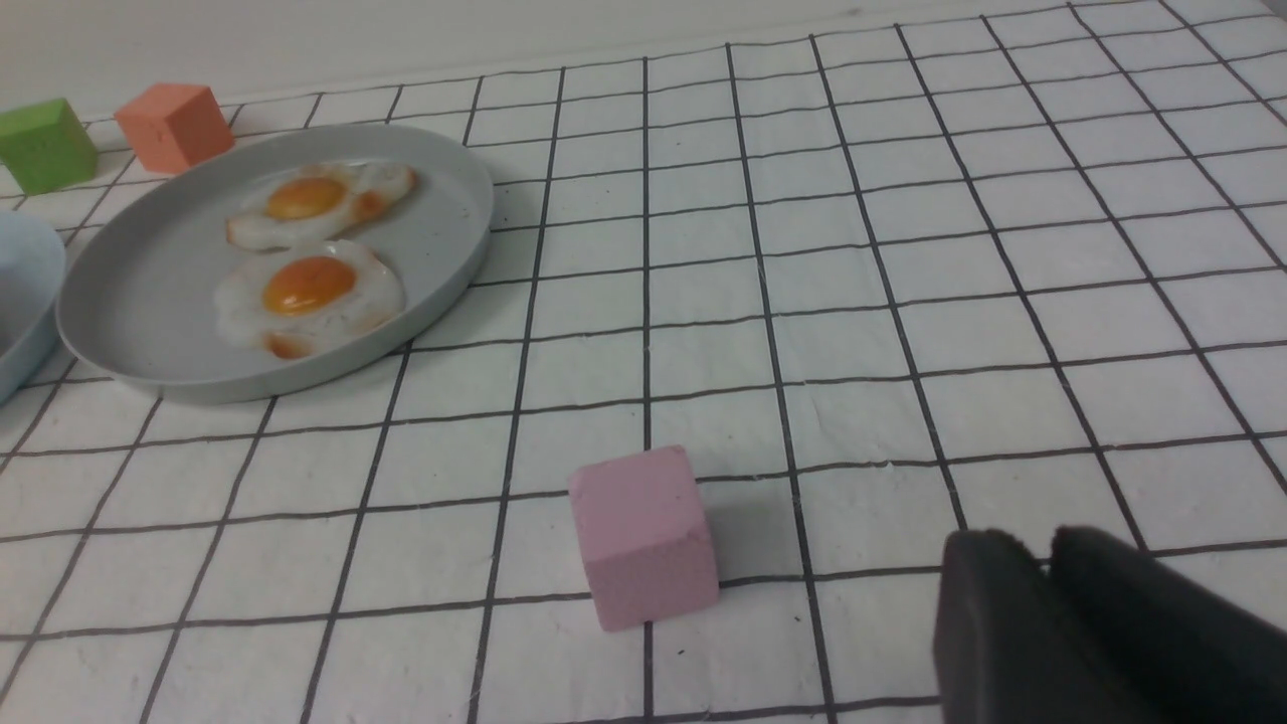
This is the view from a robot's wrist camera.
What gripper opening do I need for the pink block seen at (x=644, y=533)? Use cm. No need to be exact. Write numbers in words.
three centimetres
